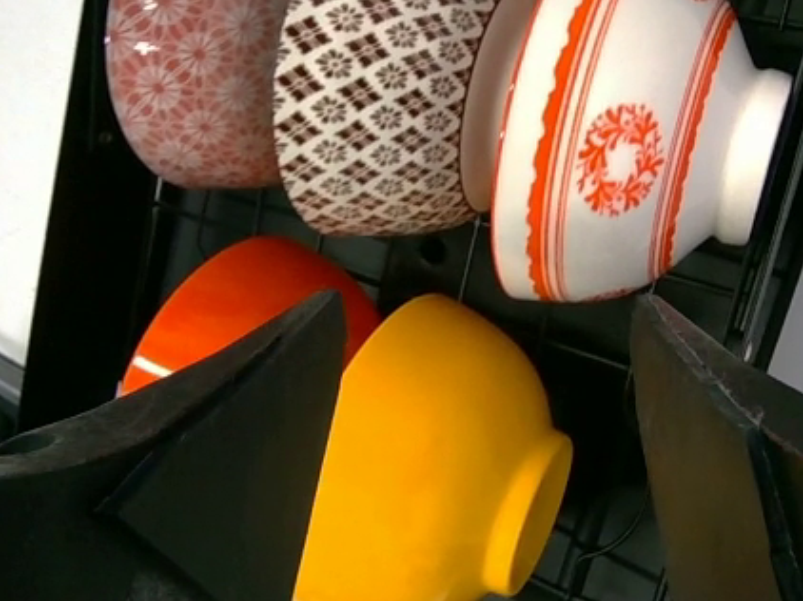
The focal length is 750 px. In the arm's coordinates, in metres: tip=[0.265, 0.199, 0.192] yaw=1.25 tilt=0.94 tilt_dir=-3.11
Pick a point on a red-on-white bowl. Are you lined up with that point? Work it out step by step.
Red-on-white bowl: at (640, 120)
Going straight down, the gripper lands at: (580, 284)
Offset right in the image ≈ 0.020 m
Offset up in the image ≈ 0.040 m
Image right, in the arm's axes = (cos(yaw), sin(yaw)) = (cos(1.25), sin(1.25)) = (0.315, 0.949)
Image up, in the arm's axes = (-sin(yaw), cos(yaw)) = (-0.949, 0.315)
Move = offset right * image right + offset up * image up = 0.020 * (0.315, 0.949) + 0.040 * (-0.949, 0.315) = (-0.032, 0.032) m
Target = tip + move = (0.265, 0.199) + (-0.032, 0.032) = (0.233, 0.231) m
Length of the move = sqrt((-0.032)^2 + 0.032^2) = 0.045 m
Lined up (within 0.02 m)? 0.045 >= 0.02, so no
